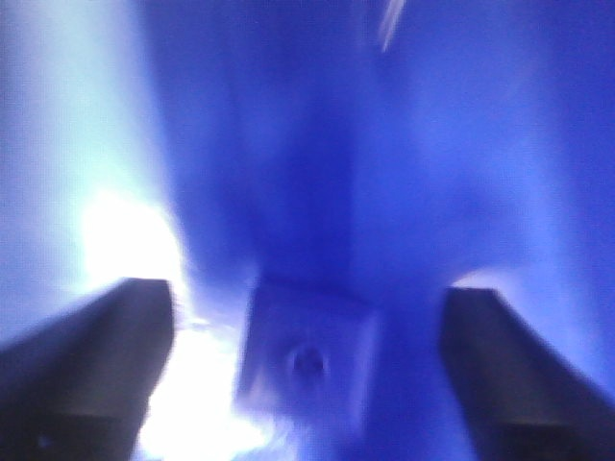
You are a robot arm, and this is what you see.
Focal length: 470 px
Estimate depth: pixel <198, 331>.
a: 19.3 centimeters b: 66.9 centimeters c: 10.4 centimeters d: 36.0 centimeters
a
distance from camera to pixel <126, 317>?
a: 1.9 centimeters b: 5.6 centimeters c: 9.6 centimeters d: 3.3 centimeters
c
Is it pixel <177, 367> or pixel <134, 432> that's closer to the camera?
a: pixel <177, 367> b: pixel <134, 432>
b
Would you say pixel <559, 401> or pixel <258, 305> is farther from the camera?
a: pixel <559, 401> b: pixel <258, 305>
b
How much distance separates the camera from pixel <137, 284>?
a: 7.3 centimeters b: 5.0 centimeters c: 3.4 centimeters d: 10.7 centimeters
d
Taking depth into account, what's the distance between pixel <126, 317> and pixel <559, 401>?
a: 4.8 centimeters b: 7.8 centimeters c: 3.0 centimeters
b
